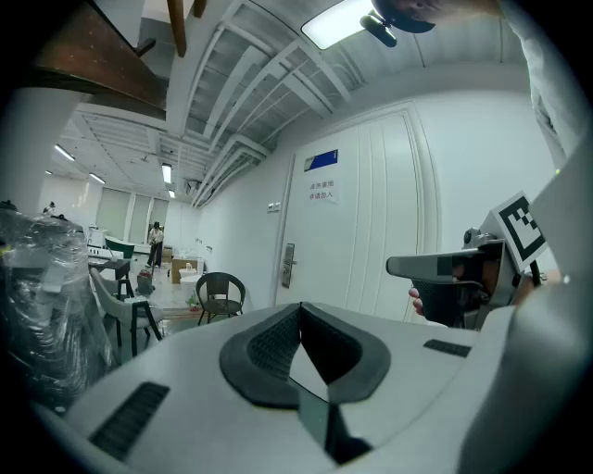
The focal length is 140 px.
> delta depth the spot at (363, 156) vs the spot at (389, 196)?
0.4 feet
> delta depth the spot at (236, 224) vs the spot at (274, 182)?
1.9 feet
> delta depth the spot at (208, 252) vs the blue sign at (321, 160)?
7.3 feet
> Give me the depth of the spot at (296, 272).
3.3 feet
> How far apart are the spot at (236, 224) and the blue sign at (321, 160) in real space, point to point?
5.3 feet
